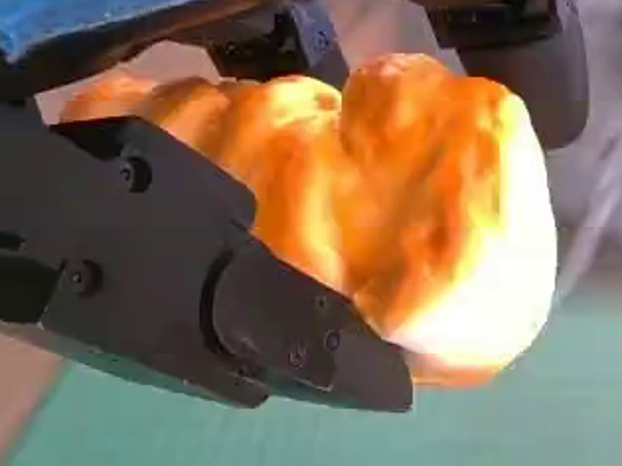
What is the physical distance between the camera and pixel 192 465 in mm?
348

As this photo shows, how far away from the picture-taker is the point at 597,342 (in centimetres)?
40.0

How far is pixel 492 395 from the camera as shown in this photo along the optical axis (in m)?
0.373

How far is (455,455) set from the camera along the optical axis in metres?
0.346

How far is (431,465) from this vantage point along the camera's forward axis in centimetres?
34.2

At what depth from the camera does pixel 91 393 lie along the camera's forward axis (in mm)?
384

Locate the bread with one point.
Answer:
(380, 186)

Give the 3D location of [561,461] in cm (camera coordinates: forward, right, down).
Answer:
(33.9, 11.1, 10.2)

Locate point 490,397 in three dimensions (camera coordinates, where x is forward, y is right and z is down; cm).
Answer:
(37.2, 8.7, 7.9)

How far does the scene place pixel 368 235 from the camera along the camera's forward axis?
126 mm

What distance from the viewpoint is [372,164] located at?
0.126 meters
